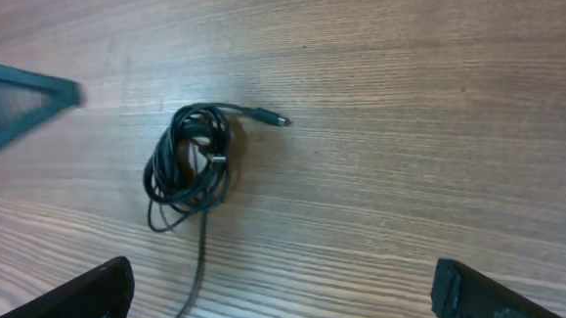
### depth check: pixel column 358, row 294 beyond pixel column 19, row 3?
no

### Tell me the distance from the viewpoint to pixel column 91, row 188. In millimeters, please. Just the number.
378

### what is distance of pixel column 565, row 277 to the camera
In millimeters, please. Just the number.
198

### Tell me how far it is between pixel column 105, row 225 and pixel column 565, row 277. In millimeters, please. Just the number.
415

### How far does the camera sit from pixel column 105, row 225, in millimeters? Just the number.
360

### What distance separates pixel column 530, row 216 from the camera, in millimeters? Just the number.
210

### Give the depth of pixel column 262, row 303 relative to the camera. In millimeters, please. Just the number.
274

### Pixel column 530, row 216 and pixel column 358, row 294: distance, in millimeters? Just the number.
132

